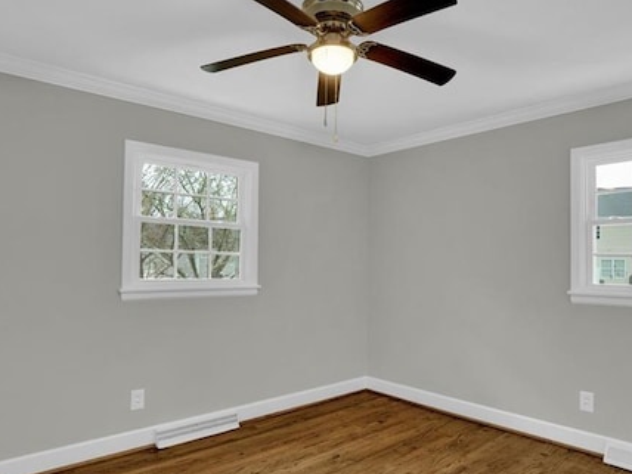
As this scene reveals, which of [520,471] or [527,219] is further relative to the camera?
[527,219]

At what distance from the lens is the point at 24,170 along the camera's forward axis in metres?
3.02

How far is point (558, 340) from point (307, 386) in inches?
87.1

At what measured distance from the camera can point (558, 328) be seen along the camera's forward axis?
3336mm

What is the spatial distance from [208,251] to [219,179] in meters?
0.61

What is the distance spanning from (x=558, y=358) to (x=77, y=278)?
3416 millimetres

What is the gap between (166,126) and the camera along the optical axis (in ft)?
11.8

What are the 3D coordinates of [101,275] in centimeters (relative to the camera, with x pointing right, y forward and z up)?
(-143, 325, -26)

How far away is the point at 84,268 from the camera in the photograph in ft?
10.5

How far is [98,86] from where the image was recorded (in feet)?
10.7

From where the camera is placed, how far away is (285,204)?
4.25 metres

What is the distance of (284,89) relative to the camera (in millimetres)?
3333

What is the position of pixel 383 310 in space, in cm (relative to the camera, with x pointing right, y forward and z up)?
(69, 469, -76)

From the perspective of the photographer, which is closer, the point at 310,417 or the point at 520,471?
the point at 520,471

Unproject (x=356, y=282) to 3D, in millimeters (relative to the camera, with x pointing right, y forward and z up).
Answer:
(426, 4767, -475)

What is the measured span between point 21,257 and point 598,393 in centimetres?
388

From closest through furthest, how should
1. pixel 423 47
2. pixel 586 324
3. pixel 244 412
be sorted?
1. pixel 423 47
2. pixel 586 324
3. pixel 244 412

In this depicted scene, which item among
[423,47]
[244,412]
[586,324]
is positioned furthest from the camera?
[244,412]

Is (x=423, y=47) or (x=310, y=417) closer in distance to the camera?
(x=423, y=47)

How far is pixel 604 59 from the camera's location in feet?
8.79

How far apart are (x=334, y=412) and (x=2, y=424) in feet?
7.79

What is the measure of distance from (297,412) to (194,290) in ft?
4.72

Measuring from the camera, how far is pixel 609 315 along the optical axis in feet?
10.1
